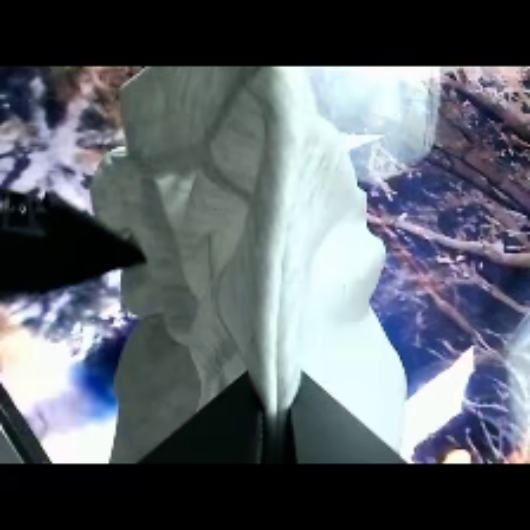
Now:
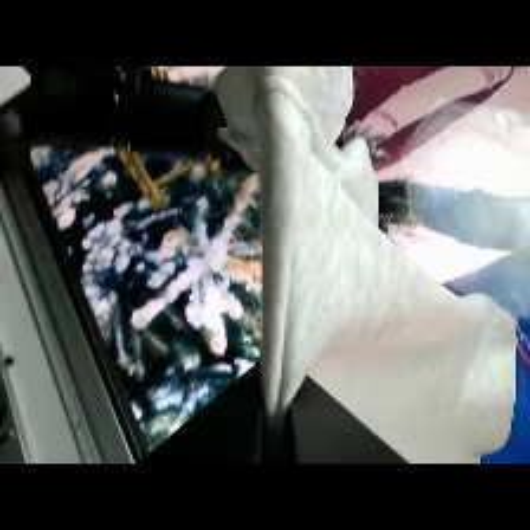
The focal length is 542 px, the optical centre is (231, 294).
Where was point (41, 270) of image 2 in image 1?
out of view
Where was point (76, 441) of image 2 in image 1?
out of view
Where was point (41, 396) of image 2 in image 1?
out of view
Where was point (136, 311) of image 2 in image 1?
out of view
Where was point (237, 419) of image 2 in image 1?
on the gripper
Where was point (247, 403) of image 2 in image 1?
on the gripper
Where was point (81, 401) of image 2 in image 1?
out of view
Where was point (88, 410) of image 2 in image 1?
out of view
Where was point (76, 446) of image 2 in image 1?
out of view
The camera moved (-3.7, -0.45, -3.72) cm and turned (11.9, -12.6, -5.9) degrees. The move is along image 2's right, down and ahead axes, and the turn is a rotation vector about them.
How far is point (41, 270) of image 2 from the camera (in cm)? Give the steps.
In image 1: out of view, so can't triangulate
Depth by eye ≈ 78.2 cm
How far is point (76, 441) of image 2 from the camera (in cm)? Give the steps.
In image 1: out of view, so can't triangulate
Depth by eye ≈ 65.1 cm
